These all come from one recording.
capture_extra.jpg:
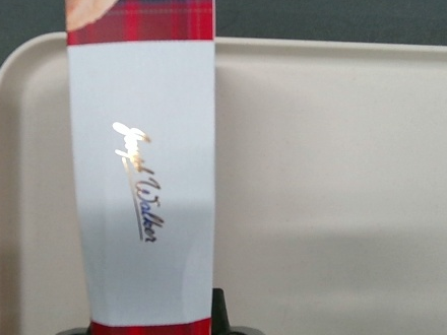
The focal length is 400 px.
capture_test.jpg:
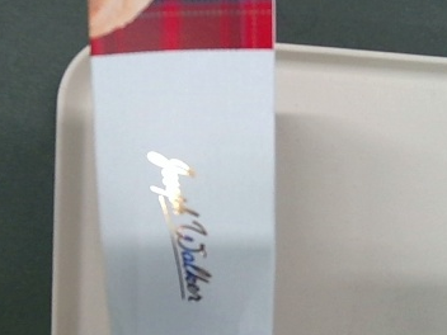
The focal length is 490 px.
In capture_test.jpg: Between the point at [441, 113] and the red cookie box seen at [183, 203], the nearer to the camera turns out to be the red cookie box seen at [183, 203].
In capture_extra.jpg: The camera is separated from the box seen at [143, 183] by 10.3cm.
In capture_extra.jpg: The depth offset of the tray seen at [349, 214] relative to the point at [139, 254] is 11.8cm.
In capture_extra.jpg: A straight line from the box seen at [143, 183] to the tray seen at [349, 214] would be 15.1cm long.
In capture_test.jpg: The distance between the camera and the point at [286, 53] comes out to 24.8cm.
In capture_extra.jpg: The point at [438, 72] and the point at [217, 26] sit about 12.5cm from each other.
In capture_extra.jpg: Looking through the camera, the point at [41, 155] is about 19.4cm away.
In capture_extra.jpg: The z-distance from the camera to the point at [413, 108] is 22.8cm.
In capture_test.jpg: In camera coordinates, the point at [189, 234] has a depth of 10.5cm.
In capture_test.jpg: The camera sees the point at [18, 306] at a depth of 24.4cm.
